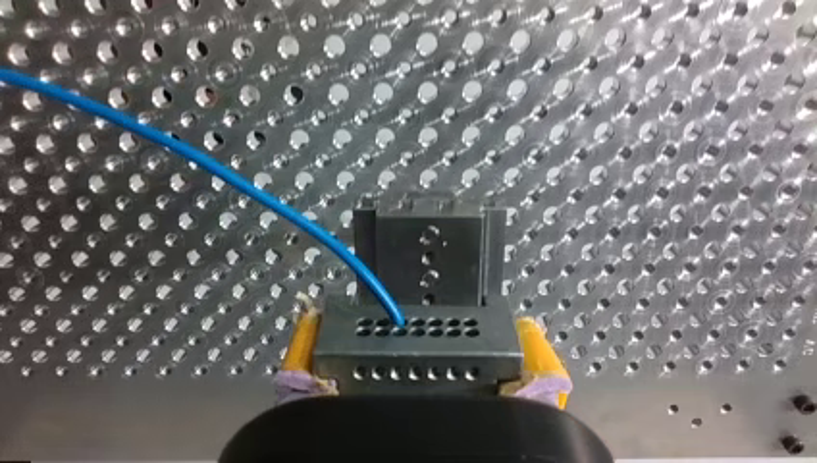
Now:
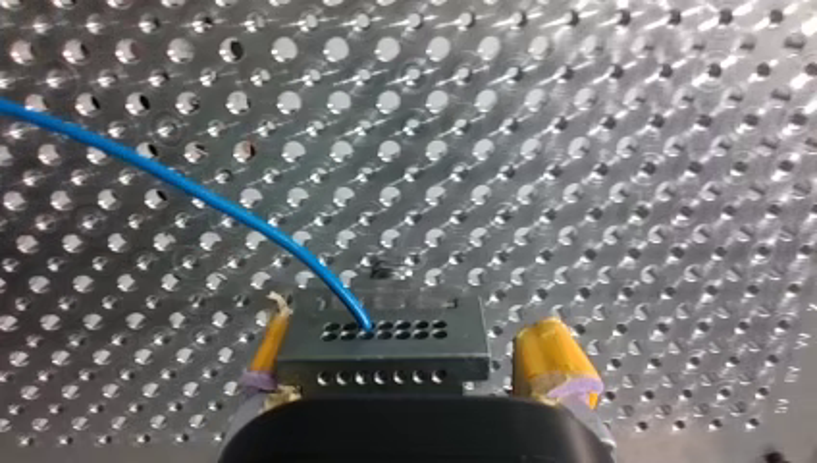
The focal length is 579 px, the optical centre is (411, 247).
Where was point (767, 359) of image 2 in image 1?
[794, 300]
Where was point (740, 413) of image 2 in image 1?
[768, 355]
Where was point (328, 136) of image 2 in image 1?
[371, 79]
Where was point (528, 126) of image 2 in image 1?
[560, 66]
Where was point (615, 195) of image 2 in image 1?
[644, 135]
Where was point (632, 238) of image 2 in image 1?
[661, 178]
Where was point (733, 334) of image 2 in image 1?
[759, 274]
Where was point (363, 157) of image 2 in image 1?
[403, 99]
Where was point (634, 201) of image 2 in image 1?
[662, 143]
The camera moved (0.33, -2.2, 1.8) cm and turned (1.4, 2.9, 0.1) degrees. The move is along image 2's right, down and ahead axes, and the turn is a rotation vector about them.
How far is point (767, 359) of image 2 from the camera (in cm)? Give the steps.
Match in image 1: (794, 300)
Lens distortion: small
Without the rotation = (794, 300) rotated by (-1.4, -2.9, -0.1) degrees = (754, 312)
Parallax in y = 312 − 359 = -47 px
Pixels from centre = 312 − 247 = 65 px
Depth = (focal length × move down − pixels from centre × move ahead) ÷ parallax = (579 × (-2.2) − 65 × 1.8) ÷ (-47) = (-1273.8 − 117) ÷ (-47) = -1390.8 ÷ (-47) = 29.6 cm
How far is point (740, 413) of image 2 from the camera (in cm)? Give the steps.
Match in image 1: (768, 355)
Lens distortion: small
Without the rotation = (768, 355) rotated by (-1.4, -2.9, -0.1) degrees = (731, 366)
Parallax in y = 366 − 413 = -47 px
Pixels from centre = 366 − 247 = 119 px
Depth = (focal length × move down − pixels from centre × move ahead) ÷ parallax = (579 × (-2.2) − 119 × 1.8) ÷ (-47) = (-1273.8 − 214.2) ÷ (-47) = -1488 ÷ (-47) = 31.7 cm
